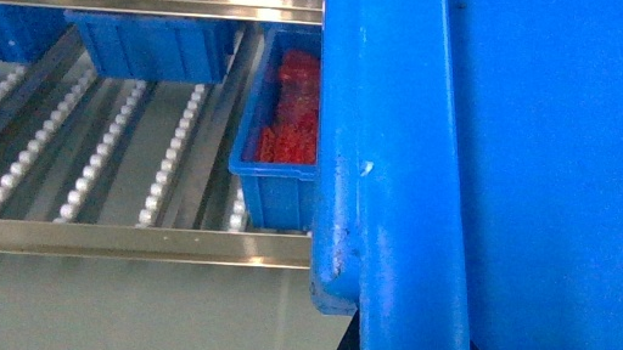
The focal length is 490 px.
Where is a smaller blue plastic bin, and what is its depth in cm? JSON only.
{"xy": [129, 46], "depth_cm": 111.5}
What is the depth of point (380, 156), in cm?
7.3
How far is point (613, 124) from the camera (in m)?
0.26
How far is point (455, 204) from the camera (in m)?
0.07
